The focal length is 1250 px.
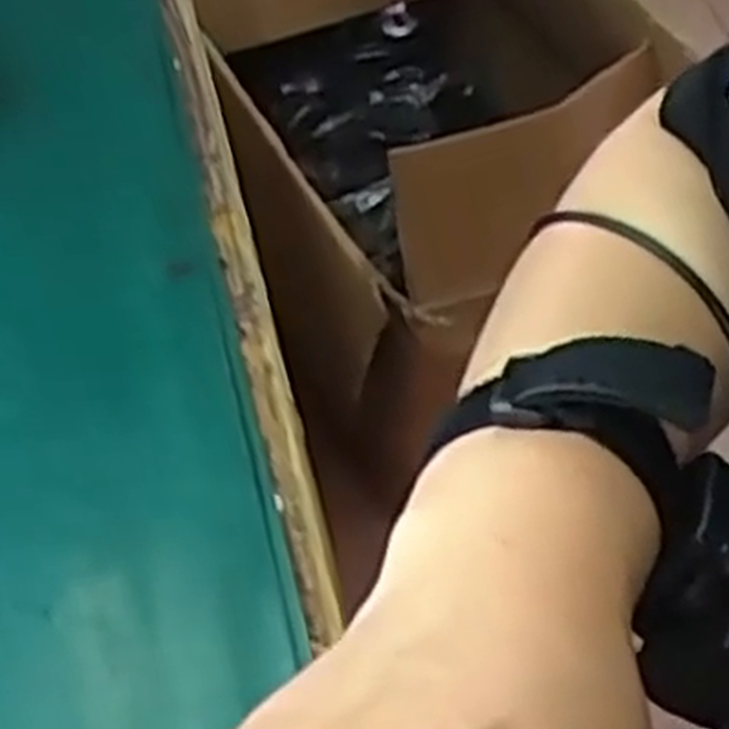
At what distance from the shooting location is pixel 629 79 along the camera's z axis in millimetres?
1043

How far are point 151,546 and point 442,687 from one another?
0.17 m

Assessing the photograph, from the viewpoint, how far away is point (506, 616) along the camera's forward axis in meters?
0.23

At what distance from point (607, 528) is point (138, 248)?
0.26m

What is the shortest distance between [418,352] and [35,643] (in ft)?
2.47

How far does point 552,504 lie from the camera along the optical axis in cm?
25.3

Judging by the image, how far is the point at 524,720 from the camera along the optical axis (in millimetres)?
204

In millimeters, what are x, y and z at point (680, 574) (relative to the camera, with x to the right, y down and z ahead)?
(71, 48, 279)

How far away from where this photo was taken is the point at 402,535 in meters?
0.26

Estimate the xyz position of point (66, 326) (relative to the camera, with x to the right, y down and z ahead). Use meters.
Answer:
(-0.102, -0.012, 0.432)

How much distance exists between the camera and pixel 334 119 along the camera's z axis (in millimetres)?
1425

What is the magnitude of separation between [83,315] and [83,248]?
3.5cm

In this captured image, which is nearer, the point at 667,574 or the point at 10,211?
the point at 667,574

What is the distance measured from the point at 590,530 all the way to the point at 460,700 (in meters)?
0.06

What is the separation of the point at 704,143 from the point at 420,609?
18.4 cm

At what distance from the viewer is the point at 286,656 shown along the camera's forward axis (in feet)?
1.15

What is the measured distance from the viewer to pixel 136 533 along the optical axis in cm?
37.2

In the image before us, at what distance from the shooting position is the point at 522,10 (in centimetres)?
151.3

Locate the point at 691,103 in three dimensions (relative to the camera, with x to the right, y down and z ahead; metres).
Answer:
(0.095, -0.075, 0.367)

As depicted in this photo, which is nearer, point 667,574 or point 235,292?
point 667,574
